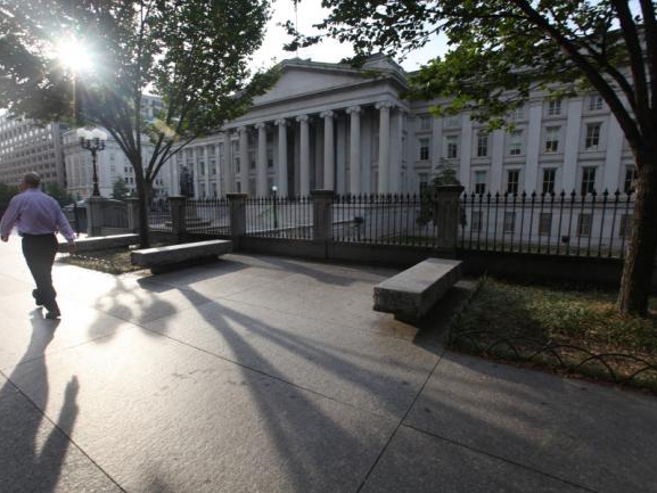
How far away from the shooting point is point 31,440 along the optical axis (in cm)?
253

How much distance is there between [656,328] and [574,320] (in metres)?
0.98

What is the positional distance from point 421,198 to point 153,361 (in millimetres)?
9216

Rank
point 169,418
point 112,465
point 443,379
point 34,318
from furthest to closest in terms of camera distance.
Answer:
point 34,318 > point 443,379 > point 169,418 > point 112,465

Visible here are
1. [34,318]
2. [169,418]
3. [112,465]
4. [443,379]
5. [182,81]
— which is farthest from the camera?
[182,81]

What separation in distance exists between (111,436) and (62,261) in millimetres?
9883

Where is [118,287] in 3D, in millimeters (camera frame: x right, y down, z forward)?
(-4628, 901, 7222)

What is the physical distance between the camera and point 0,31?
8176mm

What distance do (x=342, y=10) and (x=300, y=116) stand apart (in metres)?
35.8

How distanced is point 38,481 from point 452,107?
27.9 ft

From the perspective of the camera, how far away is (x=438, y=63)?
7037 mm

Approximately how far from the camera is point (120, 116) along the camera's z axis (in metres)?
11.2

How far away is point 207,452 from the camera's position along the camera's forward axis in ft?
8.15

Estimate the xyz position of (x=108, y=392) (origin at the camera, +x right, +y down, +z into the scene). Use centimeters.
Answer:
(-218, 144, 323)

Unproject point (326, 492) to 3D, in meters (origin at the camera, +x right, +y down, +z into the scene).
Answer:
(-0.02, 1.57, 2.17)

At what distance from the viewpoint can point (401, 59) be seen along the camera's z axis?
627 centimetres

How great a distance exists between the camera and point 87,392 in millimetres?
3228

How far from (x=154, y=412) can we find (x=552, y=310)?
591 cm

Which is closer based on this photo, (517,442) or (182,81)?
(517,442)

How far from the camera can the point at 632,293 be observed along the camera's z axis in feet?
17.8

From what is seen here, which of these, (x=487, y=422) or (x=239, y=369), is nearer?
(x=487, y=422)

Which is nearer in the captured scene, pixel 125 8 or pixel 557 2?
pixel 557 2

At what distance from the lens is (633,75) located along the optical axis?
532 cm
